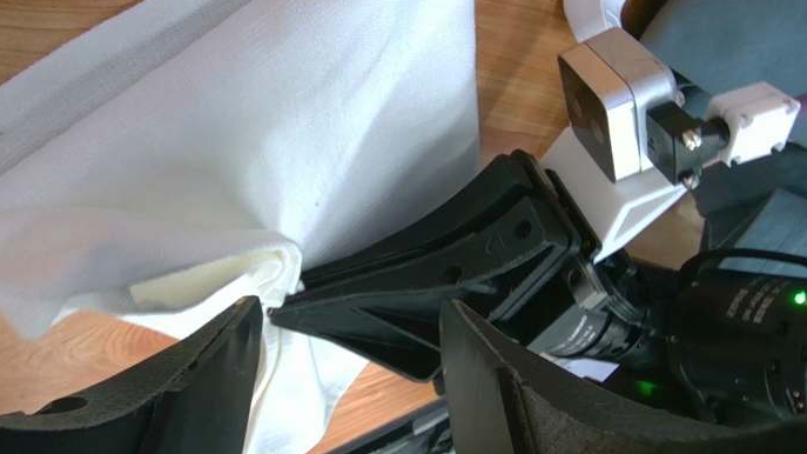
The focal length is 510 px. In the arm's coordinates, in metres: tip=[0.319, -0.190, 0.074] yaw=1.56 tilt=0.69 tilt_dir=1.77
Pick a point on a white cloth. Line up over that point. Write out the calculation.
White cloth: at (239, 131)
Going straight down, the gripper lands at: (239, 197)
Gap right in the image ~ 0.005 m
Gap up in the image ~ 0.025 m
Image right, in the arm's axes = (cos(yaw), sin(yaw)) = (cos(1.56), sin(1.56)) = (0.011, 1.000)
Image up, in the arm's axes = (-sin(yaw), cos(yaw)) = (-1.000, 0.011)
Move = gap right * image right + gap up * image up = 0.005 * (0.011, 1.000) + 0.025 * (-1.000, 0.011) = (-0.025, 0.005) m
Target = tip + move = (0.319, -0.190) + (-0.025, 0.005) = (0.294, -0.185) m
Length of the move = sqrt((-0.025)**2 + 0.005**2) = 0.025 m
Lined up before the move (within 0.02 m)? 0.025 >= 0.02, so no
